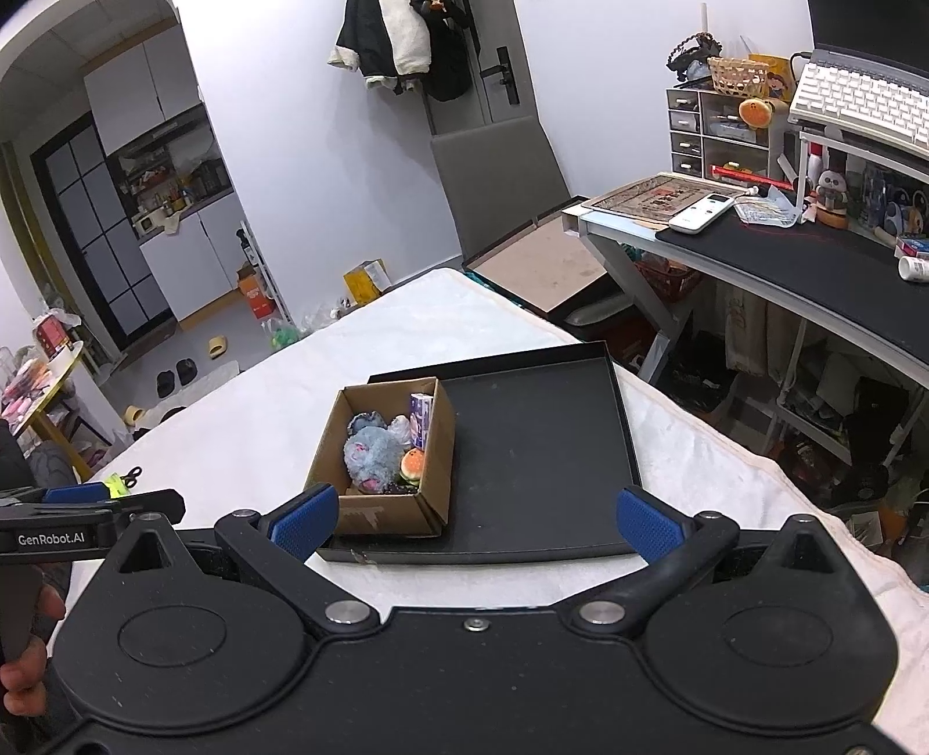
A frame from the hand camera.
How wide must the gripper open to fit around the grey-blue plush toy seen at (372, 452)? Tell me briefly.
Answer:
I'd put it at 0.081 metres.
Distance from the cardboard box seen at (421, 514) to the black tray seen at (543, 465)? Tell me briefly.
Answer:
Straight line: 0.183 metres.
What's the camera's distance to the black tray seen at (543, 465)? Tell me briefly.
Answer:
About 0.564 metres from the camera.
From this vantage point, how far off is the cardboard box seen at (421, 514)? Tell me briefly.
Answer:
The camera is 0.469 metres from the cardboard box seen at (421, 514).
